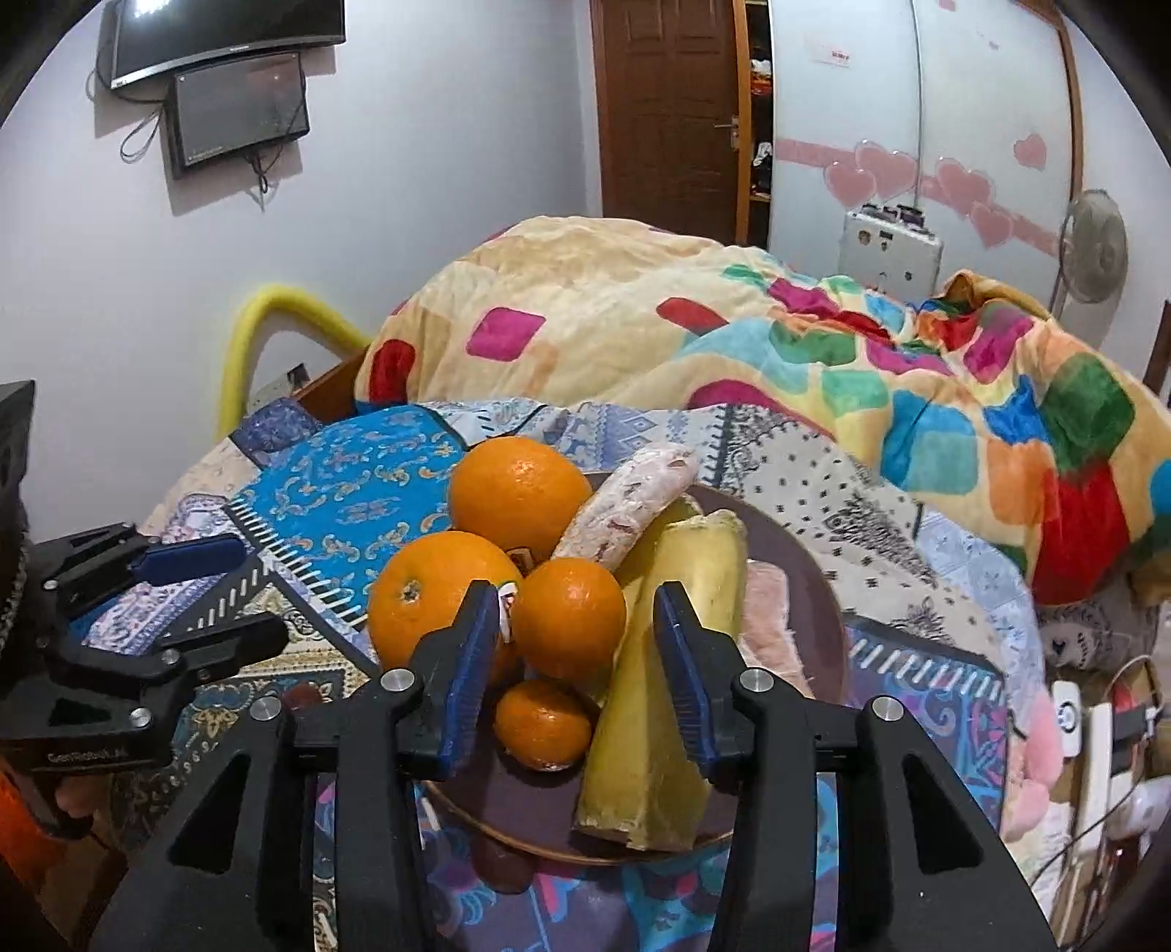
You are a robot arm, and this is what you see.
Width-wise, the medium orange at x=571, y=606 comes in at 32 mm.
